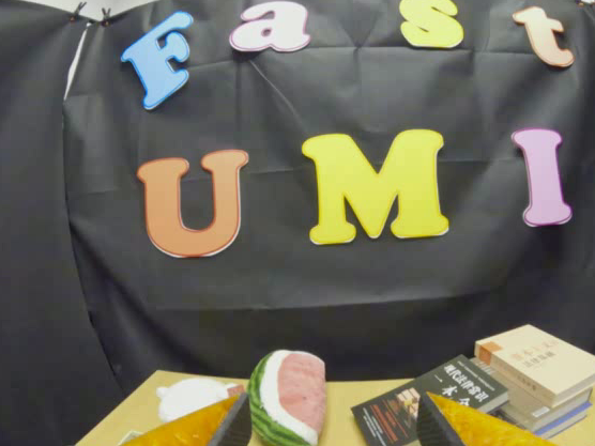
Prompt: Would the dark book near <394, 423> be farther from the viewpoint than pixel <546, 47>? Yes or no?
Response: No

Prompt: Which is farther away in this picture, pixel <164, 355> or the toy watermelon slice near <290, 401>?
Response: pixel <164, 355>

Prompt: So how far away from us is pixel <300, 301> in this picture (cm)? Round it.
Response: 84

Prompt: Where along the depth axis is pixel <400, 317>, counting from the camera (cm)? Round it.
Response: 80

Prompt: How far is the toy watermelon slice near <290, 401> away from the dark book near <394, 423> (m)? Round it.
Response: 0.19

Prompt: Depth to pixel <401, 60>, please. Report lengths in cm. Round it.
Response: 80

